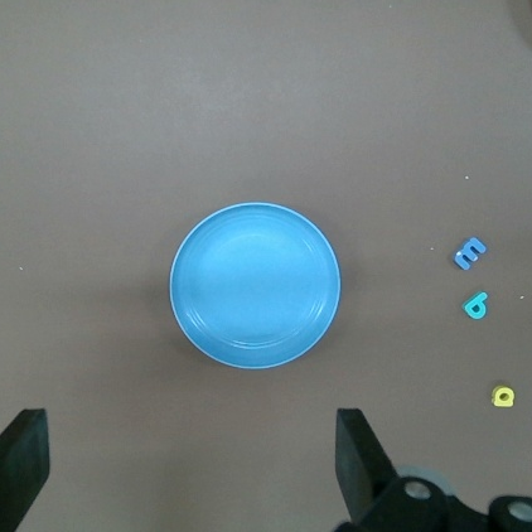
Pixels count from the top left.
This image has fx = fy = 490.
Q1. Is the gripper's aim off the blue plate located at (255, 279) by no more than 1 inch?
A1. no

